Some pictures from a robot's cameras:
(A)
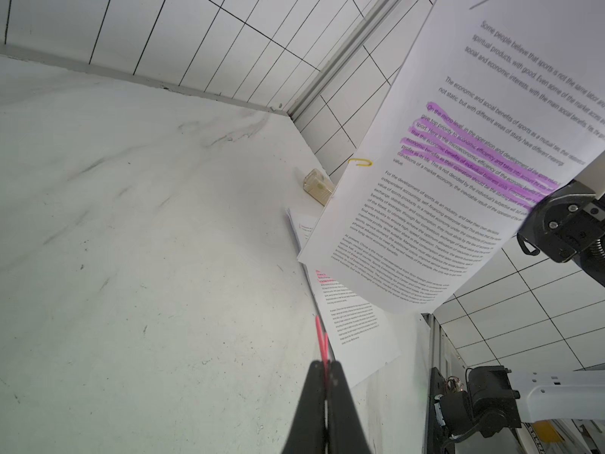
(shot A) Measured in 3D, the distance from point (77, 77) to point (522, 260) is 91 centimetres.
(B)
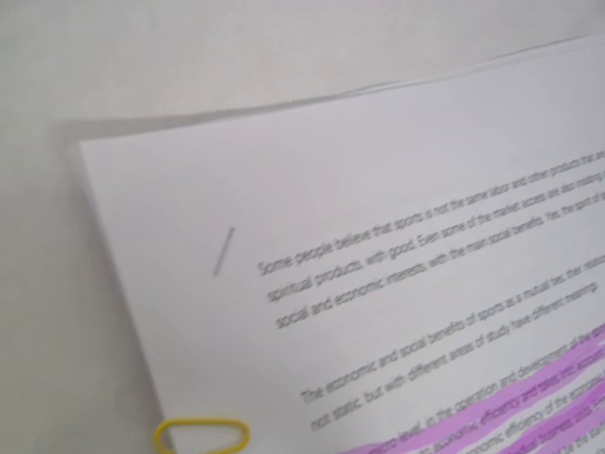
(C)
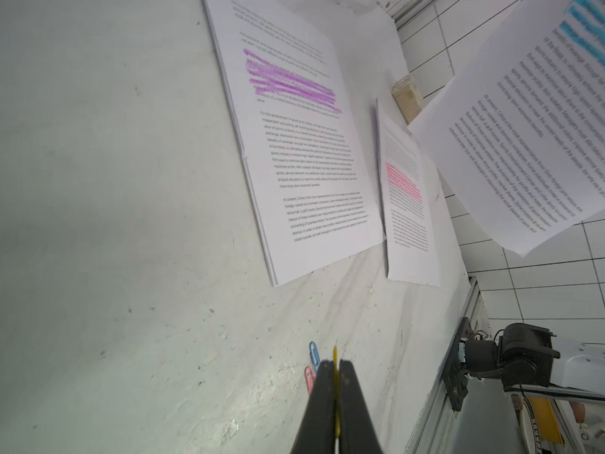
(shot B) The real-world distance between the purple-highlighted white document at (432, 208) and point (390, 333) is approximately 4 centimetres.
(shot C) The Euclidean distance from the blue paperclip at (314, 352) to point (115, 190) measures 19 centimetres.
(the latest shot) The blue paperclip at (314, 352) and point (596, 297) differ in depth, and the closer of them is the blue paperclip at (314, 352).
